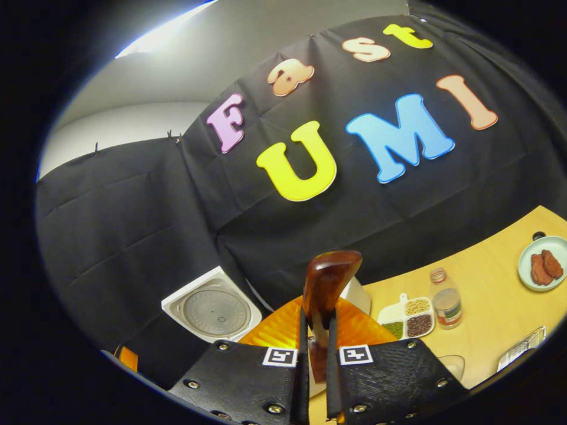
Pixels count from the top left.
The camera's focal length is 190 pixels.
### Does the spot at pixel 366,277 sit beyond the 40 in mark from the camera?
no

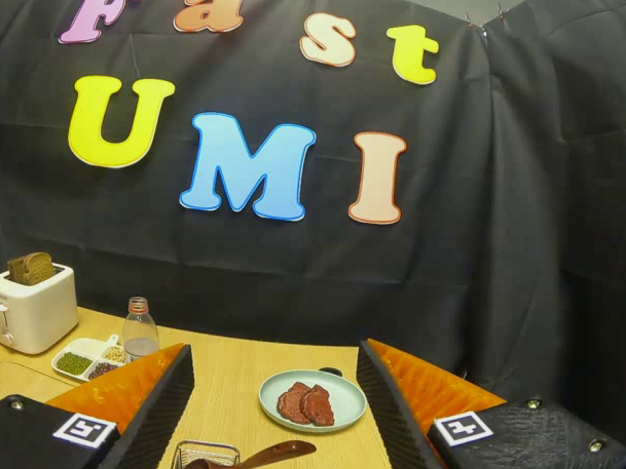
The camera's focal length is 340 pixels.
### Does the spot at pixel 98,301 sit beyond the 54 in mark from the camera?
no

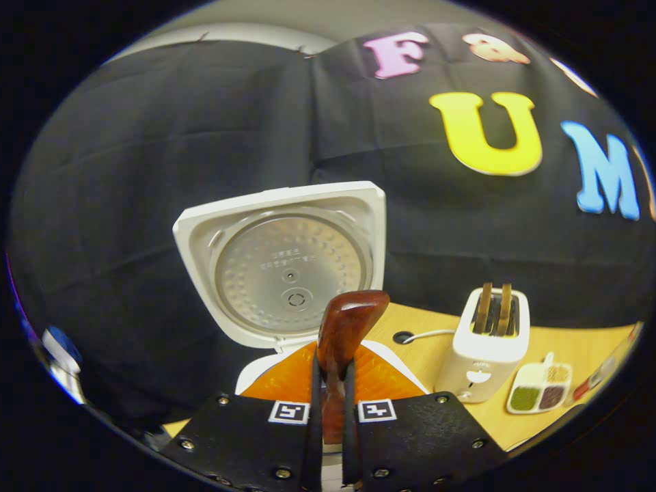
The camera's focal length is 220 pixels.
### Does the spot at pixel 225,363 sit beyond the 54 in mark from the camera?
no

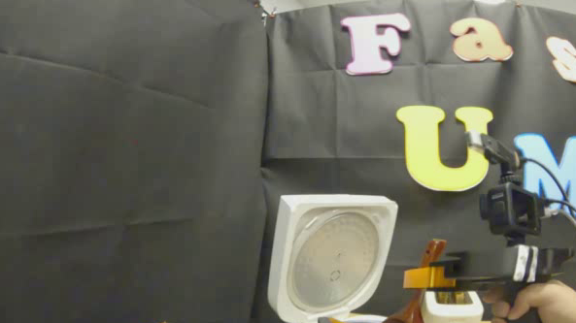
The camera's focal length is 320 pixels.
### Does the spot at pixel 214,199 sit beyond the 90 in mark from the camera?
no

